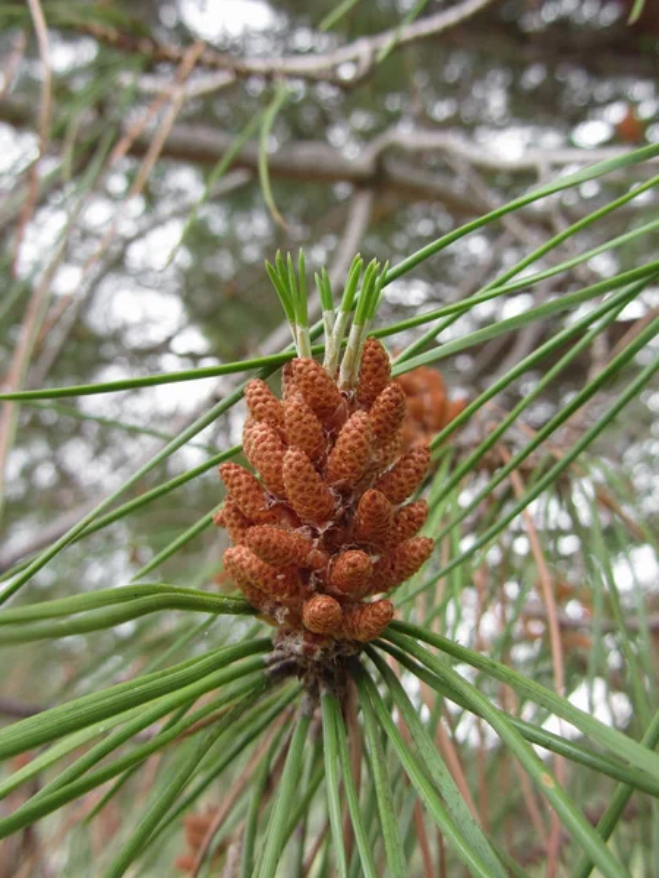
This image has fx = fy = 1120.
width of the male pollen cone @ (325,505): 3.3 cm
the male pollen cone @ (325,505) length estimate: 5.3 cm
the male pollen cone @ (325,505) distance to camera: 18.3 cm
